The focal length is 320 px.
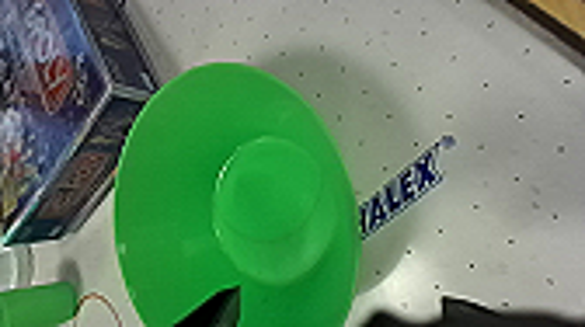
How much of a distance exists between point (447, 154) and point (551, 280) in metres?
0.083

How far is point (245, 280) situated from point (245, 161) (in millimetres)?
101

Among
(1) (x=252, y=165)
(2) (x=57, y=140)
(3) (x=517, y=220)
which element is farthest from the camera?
(2) (x=57, y=140)

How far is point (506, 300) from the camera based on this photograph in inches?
6.86

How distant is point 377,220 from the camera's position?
210mm

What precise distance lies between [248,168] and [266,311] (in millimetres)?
114

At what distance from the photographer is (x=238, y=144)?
27.1 cm

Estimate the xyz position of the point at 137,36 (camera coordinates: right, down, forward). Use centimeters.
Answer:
(-16.8, -13.9, 34.3)

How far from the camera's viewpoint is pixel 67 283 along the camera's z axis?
42.9cm

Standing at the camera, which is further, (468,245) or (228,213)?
(228,213)

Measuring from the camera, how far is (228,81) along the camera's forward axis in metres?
0.211

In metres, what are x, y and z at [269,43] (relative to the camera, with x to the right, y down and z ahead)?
(-0.017, -0.096, 0.250)

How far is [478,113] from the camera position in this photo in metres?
0.178

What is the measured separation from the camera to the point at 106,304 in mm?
380

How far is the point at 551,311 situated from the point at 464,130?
10.5 centimetres

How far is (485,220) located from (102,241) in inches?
15.72

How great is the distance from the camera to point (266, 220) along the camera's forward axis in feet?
0.850

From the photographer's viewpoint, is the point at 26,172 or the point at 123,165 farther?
the point at 26,172

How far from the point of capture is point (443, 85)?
18.7 centimetres

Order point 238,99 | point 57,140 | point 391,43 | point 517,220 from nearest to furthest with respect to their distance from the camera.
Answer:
point 517,220 < point 391,43 < point 238,99 < point 57,140

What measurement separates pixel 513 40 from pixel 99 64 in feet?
1.007

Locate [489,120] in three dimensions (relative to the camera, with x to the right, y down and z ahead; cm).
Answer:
(11.1, -2.4, 17.6)

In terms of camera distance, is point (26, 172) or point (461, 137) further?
point (26, 172)
